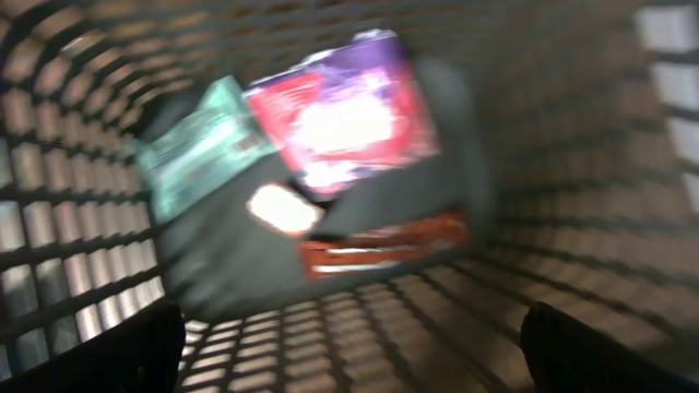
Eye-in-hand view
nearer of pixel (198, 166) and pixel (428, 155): Pixel (198, 166).
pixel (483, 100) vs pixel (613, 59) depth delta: 13.5 cm.
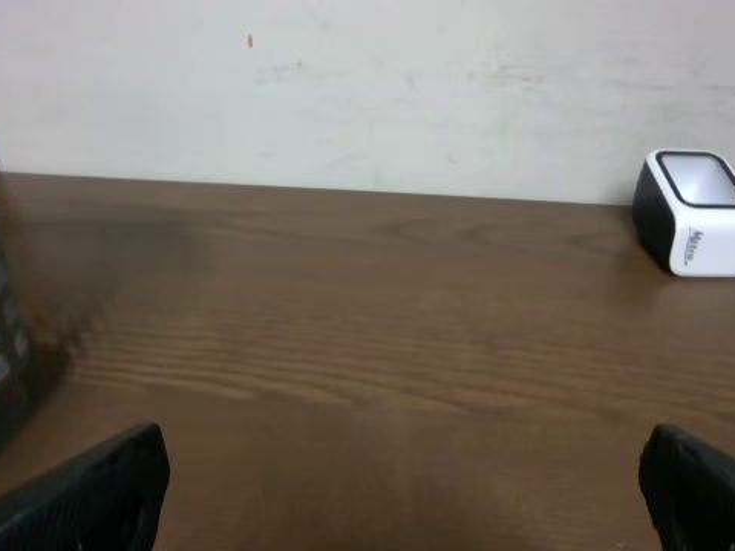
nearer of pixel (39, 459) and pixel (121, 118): Pixel (39, 459).
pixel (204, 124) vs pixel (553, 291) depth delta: 17.5 cm.
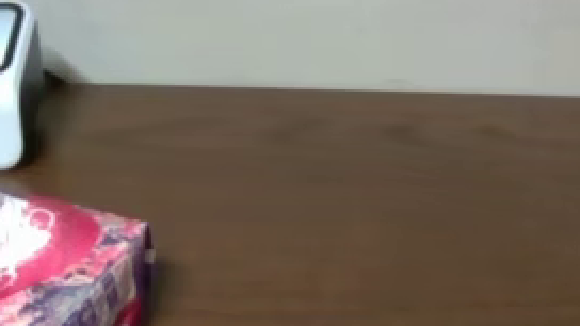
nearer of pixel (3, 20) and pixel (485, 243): Pixel (485, 243).
